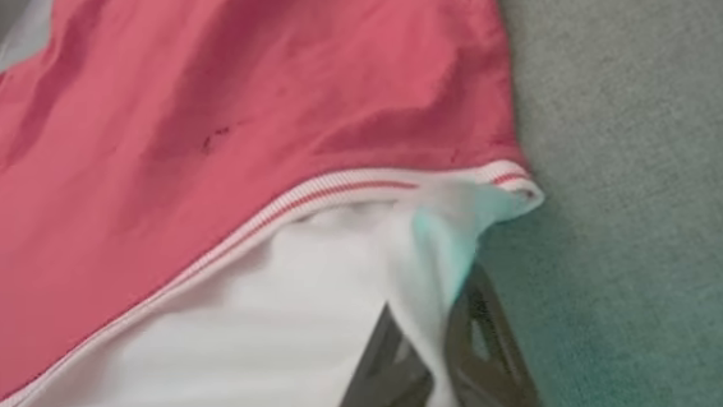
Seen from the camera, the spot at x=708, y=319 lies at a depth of 13.7 cm.
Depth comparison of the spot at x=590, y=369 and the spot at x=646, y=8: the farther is the spot at x=646, y=8.
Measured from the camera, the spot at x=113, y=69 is 31.8 cm away.
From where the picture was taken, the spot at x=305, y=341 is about 14.2 cm away.
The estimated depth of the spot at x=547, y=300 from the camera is 16.1 cm.
